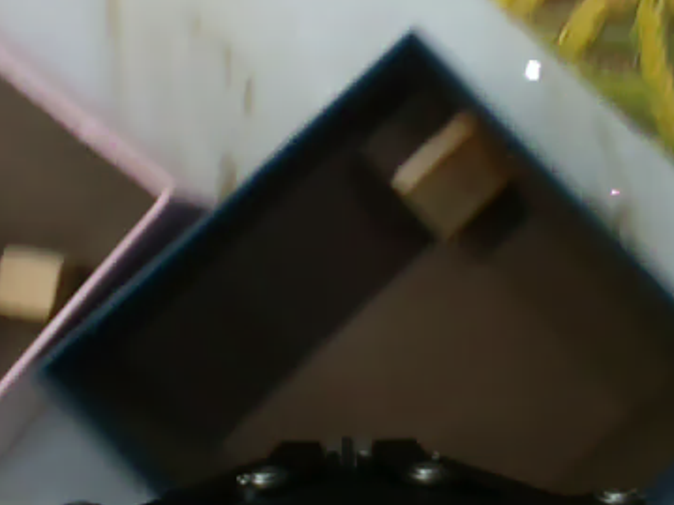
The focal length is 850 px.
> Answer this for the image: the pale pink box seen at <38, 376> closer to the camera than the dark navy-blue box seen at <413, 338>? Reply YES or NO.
YES
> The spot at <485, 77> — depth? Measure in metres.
Looks like 0.301 metres.
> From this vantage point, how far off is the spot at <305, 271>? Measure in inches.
Roughly 11.9 inches from the viewpoint.
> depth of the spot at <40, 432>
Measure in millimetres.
305 millimetres, roughly.
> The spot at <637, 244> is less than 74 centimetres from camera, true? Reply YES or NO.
YES
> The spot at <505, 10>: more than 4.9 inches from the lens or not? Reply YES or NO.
YES
